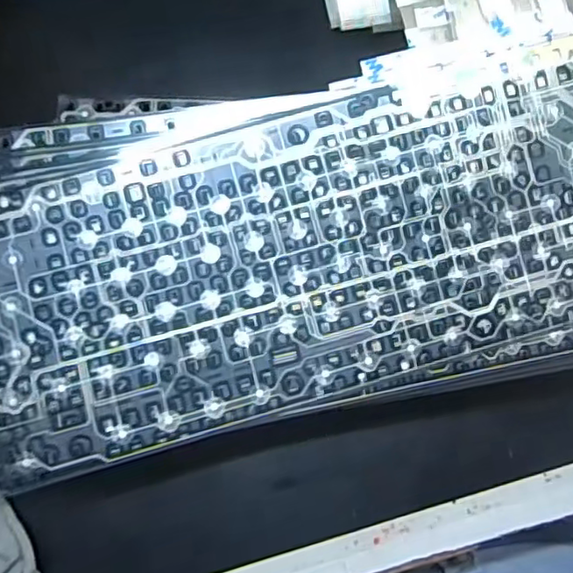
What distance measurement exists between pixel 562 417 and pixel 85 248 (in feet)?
0.790

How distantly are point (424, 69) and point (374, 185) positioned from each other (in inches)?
2.09

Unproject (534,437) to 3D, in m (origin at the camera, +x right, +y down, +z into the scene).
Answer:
(0.128, 0.078, 0.296)

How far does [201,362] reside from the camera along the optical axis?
271 mm

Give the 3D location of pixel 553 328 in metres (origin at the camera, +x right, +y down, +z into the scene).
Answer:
(0.116, 0.018, 0.245)

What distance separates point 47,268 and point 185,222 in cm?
6.0

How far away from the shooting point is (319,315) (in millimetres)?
262

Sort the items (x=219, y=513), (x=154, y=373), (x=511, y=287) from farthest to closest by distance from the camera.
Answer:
1. (x=219, y=513)
2. (x=154, y=373)
3. (x=511, y=287)

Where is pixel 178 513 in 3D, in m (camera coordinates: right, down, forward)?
(-0.049, 0.111, 0.328)

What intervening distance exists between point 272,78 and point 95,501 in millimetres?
236

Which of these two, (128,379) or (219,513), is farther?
(219,513)

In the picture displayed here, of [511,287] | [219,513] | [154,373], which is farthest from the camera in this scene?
[219,513]

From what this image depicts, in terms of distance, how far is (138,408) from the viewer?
27.4cm

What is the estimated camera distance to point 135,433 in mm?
274

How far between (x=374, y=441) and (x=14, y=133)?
21.8cm

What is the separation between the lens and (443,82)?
242 millimetres

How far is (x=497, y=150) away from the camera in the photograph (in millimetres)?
242

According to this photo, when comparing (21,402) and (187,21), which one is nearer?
(21,402)

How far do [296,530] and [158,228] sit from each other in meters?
0.163

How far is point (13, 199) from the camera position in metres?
0.285

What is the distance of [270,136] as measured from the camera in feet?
0.854

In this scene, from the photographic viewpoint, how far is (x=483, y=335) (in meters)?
0.251

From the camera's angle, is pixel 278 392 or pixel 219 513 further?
pixel 219 513
